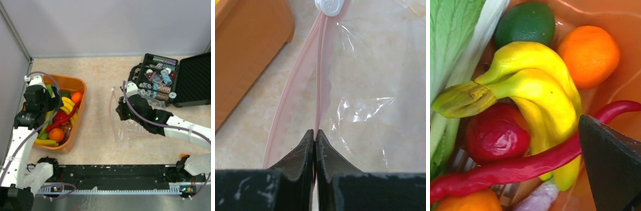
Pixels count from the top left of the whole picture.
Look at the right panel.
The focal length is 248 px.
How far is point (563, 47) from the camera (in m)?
0.280
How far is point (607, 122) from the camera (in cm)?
23.6
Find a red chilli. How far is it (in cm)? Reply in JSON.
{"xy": [528, 166], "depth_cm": 24.1}
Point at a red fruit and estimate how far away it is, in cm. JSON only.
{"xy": [496, 134], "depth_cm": 25.0}
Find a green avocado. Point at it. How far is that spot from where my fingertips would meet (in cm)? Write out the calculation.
Where the fingertips would meet: pixel (505, 121), depth: about 14.9 cm
Green avocado: pixel (527, 22), depth: about 27.3 cm
Forward = object depth - fingertip depth = 27.3 - 14.9 = 12.4 cm
Right of the fingertips: about 2.4 cm
Down from the fingertips: about -9.4 cm
Distance = sqrt(forward^2 + right^2 + down^2) = sqrt(12.4^2 + 2.4^2 + (-9.4)^2) = 15.7 cm
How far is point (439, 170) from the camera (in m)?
0.275
